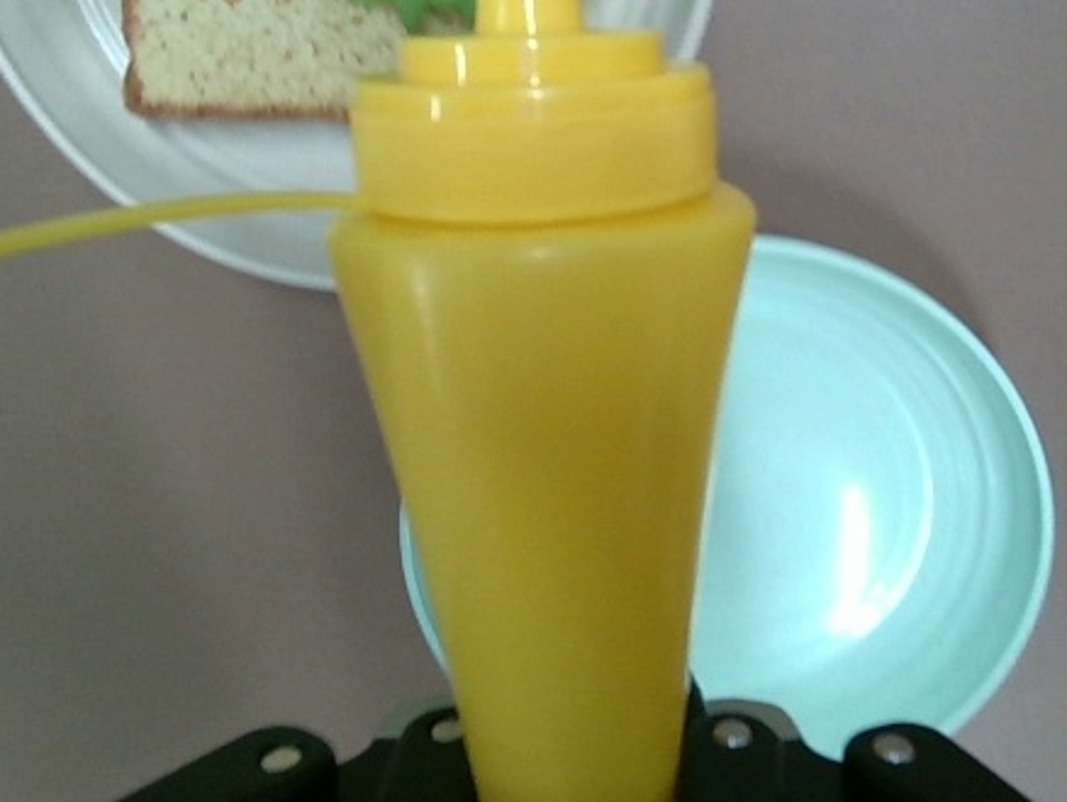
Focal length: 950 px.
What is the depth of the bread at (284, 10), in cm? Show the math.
Real size ≈ 7.4 cm
Edges: (122, 7), (397, 13)
Size in pixels = sqrt((397 - 122)^2 + (13 - 7)^2) = 275 px
Depth = focal length * real size / size in pixels = 950 * 7.4 / 275 = 25.6 cm
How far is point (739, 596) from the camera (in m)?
0.32
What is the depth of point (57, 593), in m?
0.33
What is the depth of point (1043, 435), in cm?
30.4
